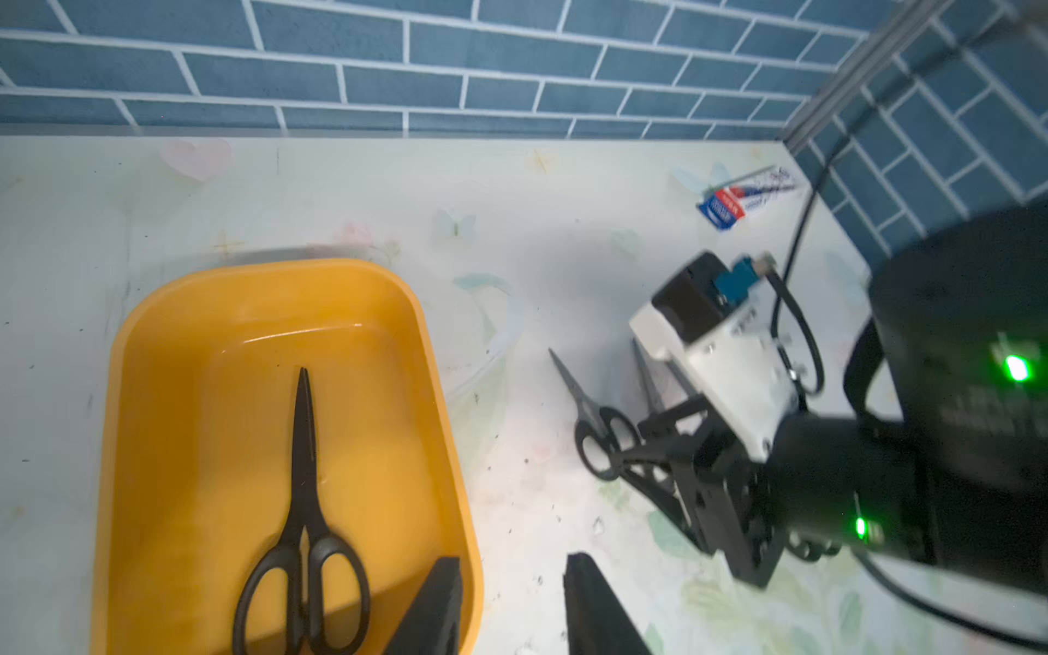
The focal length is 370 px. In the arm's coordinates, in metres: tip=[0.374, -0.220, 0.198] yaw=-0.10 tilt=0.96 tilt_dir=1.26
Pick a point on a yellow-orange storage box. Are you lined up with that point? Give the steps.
Yellow-orange storage box: at (171, 398)
Where the gripper would land if lowered vertically: (437, 547)
Offset right in the picture ≈ -0.174 m
Offset up in the picture ≈ 0.079 m
Picture right, in the arm's axes = (cos(yaw), sin(yaw)) = (cos(-0.10), sin(-0.10)) = (0.995, -0.100)
Picture up, in the arm's axes = (-sin(yaw), cos(yaw)) = (0.100, 0.995)
Move = offset right · picture right + offset up · picture up = -0.174 · (0.995, -0.100) + 0.079 · (0.100, 0.995) = (-0.165, 0.096) m
Goal = tip + move = (0.374, -0.220) + (-0.165, 0.096) = (0.209, -0.124) m
Distance to move = √((-0.165)² + 0.096²) = 0.191 m
Lined up (within 0.02 m)? 0.191 ≥ 0.02, so no
